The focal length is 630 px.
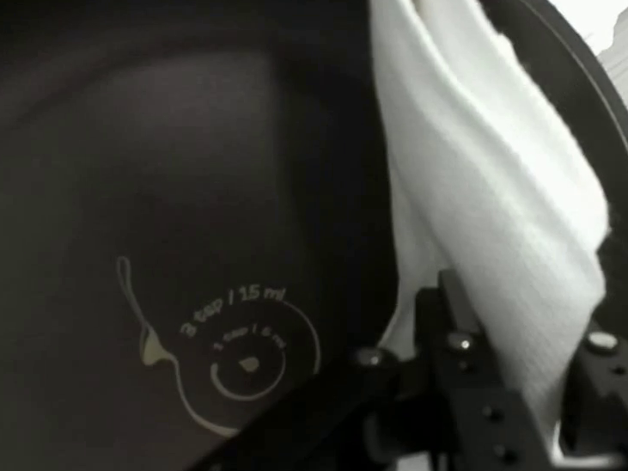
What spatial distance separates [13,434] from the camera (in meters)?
0.237

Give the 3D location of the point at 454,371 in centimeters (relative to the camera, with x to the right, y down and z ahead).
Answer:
(2.6, 2.5, 11.5)

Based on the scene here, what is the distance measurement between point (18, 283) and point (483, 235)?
0.560 feet

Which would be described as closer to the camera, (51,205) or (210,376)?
(51,205)

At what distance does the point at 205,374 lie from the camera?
253 mm

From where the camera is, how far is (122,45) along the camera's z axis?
0.220m

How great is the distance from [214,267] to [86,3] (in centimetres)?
9.9

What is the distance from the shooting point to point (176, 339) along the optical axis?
0.813ft

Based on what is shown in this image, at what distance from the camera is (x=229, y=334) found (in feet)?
0.829

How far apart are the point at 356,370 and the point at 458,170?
4.7 centimetres

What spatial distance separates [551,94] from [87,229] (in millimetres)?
169

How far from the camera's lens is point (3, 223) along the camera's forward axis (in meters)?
0.225

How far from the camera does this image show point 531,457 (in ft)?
0.281

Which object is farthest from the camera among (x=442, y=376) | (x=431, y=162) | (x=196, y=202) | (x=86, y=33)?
(x=196, y=202)

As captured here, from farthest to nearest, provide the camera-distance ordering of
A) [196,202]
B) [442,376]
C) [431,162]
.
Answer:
[196,202]
[431,162]
[442,376]

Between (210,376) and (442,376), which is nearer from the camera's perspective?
(442,376)

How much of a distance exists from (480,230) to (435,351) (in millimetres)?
27

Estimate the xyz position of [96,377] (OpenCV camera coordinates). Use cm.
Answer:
(-8.0, 5.3, 24.2)

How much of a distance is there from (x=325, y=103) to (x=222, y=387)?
11.9 cm

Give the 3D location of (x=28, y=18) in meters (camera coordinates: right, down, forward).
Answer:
(-0.085, -0.065, 0.201)

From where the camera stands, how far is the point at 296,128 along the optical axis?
9.60 inches

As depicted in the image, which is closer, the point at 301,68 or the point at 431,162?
the point at 431,162

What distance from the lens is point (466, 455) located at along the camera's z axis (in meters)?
0.088
